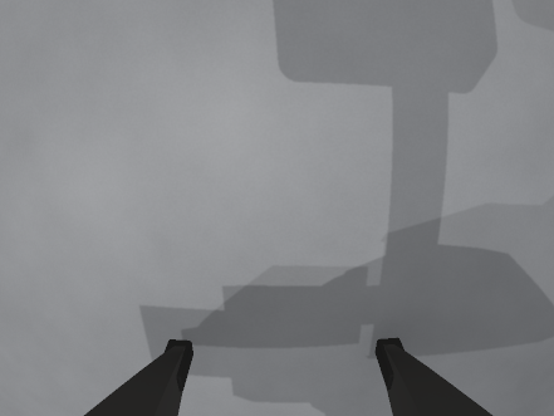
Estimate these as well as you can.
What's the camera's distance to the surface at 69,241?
approximately 12.9 centimeters
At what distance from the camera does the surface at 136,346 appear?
approximately 14.4 centimeters
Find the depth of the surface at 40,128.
approximately 11.4 centimeters
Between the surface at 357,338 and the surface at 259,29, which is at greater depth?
the surface at 357,338
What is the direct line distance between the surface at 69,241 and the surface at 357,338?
approximately 11.8 centimeters
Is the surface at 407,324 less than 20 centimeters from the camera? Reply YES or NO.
YES
